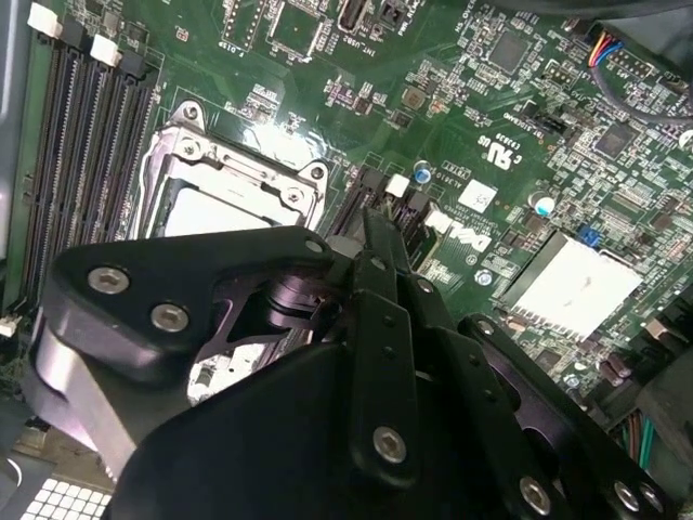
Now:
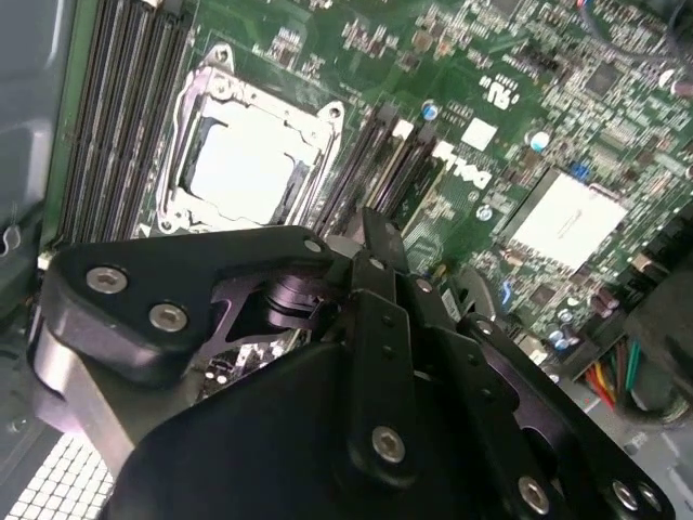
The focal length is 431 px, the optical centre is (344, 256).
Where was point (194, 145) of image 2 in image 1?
[163, 207]
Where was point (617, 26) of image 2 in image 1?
[633, 83]
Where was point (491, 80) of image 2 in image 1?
[490, 140]
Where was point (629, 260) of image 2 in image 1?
[643, 325]
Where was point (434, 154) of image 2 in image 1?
[427, 221]
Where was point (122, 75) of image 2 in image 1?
[82, 135]
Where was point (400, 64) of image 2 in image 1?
[389, 122]
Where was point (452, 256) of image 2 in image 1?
hidden
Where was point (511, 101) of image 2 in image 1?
[513, 161]
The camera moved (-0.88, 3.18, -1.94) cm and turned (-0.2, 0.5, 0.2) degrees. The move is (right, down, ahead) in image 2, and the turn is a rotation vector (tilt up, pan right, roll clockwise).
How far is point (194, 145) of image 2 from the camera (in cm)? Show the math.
In image 1: (163, 207)
Lens distortion: small
Corrected for the turn = (163, 207) rotated by (0.2, -0.5, -0.2) degrees = (158, 206)
Parallax in y = 206 - 145 = 61 px
Pixels from centre = 206 - 256 = -50 px
Depth = (focal length × move down - pixels from centre × move ahead) / parallax = (431 × 3.18 - (-50) × (-1.94)) / 61 = (1370.58 - 97) / 61 = 1273.58 / 61 = 20.9 cm
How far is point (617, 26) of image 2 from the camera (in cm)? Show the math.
In image 1: (633, 83)
Lens distortion: small
Corrected for the turn = (633, 83) rotated by (0.2, -0.5, -0.2) degrees = (627, 81)
Parallax in y = 81 - 26 = 55 px
Pixels from centre = 81 - 256 = -175 px
Depth = (focal length × move down - pixels from centre × move ahead) / parallax = (431 × 3.18 - (-175) × (-1.94)) / 55 = (1370.58 - 339.5) / 55 = 1031.08 / 55 = 18.7 cm
